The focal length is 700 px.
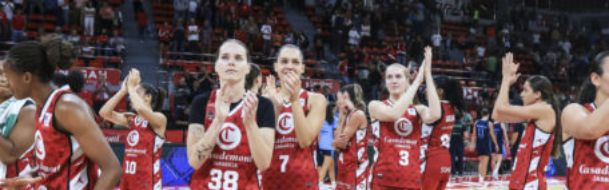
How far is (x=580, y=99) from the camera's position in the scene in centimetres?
408

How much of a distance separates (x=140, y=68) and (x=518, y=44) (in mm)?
15679

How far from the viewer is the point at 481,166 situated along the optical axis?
14.9m

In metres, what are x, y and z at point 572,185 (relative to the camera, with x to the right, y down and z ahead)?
(1.48, 0.50, 3.85)

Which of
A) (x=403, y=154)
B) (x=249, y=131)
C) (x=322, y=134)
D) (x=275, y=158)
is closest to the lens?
(x=249, y=131)

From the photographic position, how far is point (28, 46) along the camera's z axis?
3.14 meters

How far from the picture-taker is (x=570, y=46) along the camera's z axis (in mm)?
29264

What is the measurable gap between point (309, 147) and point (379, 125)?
1381mm

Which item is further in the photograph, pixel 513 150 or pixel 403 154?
pixel 513 150

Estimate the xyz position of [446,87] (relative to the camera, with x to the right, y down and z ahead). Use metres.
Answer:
(1.42, -0.07, 6.95)

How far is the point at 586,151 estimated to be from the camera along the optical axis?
149 inches

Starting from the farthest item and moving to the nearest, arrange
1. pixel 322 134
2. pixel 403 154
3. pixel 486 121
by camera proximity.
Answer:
pixel 486 121 > pixel 322 134 > pixel 403 154

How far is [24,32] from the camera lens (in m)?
17.5

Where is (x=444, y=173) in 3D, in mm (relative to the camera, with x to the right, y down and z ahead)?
(1290, 722, 6458)

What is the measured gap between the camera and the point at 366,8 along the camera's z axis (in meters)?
24.4

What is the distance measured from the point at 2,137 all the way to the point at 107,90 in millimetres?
12598

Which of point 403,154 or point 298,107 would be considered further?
point 403,154

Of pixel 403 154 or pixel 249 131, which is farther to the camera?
pixel 403 154

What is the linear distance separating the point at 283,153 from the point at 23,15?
1459 centimetres

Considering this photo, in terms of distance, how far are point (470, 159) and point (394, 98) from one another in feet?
38.0

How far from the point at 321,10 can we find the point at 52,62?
2200cm

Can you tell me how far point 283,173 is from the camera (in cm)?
466

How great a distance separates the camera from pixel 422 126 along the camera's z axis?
19.8 ft
